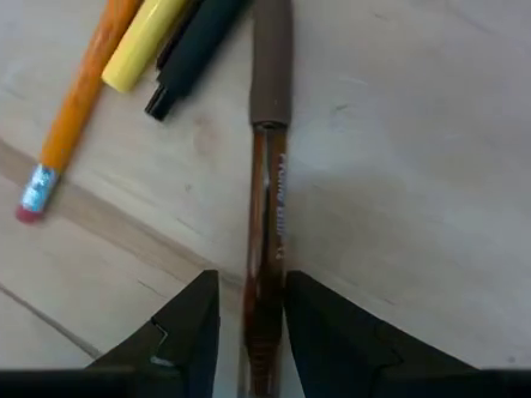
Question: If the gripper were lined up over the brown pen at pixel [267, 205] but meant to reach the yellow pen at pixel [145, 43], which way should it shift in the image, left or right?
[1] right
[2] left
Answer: 2

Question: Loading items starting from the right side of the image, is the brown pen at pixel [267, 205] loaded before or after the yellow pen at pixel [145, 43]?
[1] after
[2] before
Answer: 2

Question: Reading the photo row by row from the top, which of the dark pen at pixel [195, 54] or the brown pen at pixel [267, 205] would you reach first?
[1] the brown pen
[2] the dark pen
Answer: 2

